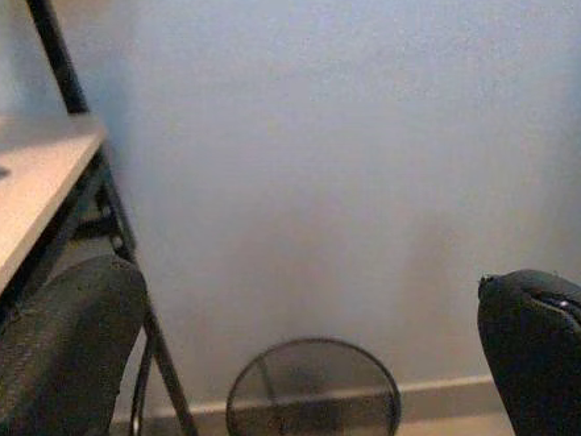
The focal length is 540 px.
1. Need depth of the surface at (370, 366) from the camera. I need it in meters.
Around 0.858 m
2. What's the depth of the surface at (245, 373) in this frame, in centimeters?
Around 85.2 cm
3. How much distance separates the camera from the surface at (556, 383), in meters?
Around 0.076 m
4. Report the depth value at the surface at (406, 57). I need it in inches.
Around 27.2 in
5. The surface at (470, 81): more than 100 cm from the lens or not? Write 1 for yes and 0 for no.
0
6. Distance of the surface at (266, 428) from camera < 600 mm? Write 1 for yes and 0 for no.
0
